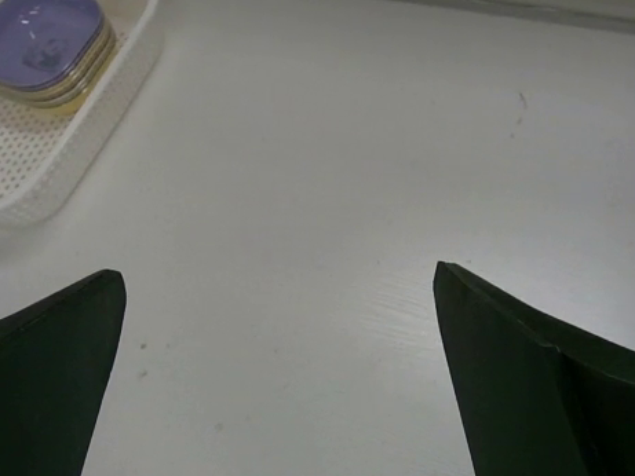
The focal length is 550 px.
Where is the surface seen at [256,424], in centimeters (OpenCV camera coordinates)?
(-5.4, 16.4, 48.6)

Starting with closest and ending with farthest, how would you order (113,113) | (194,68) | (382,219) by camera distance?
(382,219) → (113,113) → (194,68)

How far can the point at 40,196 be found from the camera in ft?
1.740

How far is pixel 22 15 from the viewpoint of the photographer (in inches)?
24.13

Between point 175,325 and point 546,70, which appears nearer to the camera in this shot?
point 175,325

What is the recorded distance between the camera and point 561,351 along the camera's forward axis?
0.282 ft

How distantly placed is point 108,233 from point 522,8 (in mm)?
552

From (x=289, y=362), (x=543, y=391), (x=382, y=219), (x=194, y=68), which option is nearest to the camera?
(x=543, y=391)

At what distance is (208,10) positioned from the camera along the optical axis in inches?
27.09

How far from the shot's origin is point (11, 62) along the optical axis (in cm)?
57.5

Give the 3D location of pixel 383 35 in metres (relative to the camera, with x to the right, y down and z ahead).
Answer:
(0.080, -0.246, 0.648)

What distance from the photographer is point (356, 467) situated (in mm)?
466

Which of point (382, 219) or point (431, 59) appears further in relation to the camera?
point (431, 59)

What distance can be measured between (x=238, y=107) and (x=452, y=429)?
40.3 cm

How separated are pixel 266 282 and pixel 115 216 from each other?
0.186m

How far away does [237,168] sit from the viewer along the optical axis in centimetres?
58.9

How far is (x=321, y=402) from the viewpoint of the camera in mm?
488

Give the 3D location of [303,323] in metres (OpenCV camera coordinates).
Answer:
(-0.013, 0.080, 0.517)

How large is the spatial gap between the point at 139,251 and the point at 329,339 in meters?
0.217

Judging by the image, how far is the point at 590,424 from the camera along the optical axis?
0.073 m

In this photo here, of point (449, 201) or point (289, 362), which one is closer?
point (289, 362)

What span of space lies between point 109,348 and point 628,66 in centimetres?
65.0

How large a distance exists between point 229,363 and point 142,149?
0.267 m
